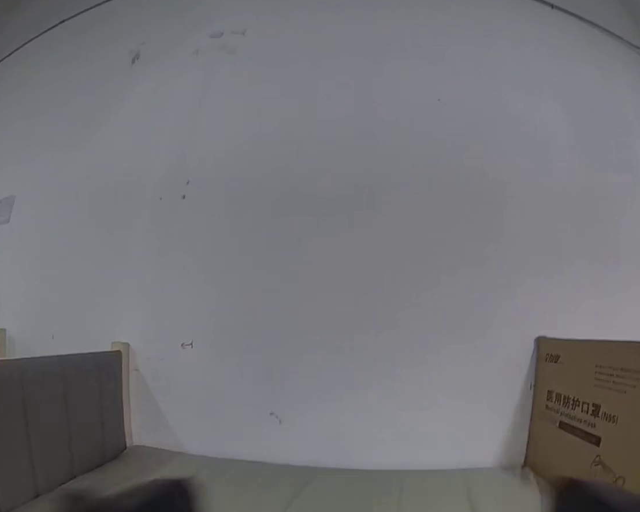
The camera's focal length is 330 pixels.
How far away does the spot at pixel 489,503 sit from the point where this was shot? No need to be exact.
62 centimeters.
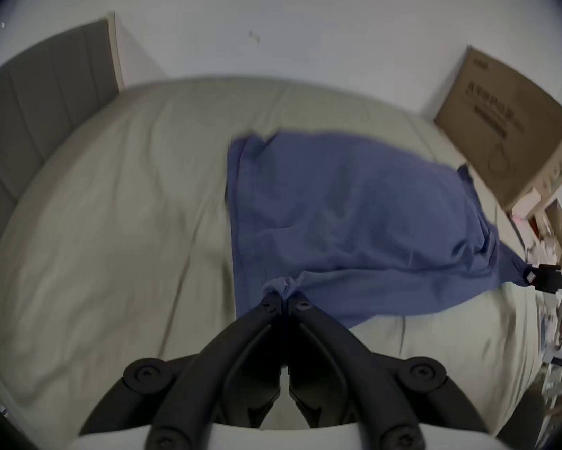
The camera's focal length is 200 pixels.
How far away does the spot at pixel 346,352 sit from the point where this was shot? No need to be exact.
6 centimeters.
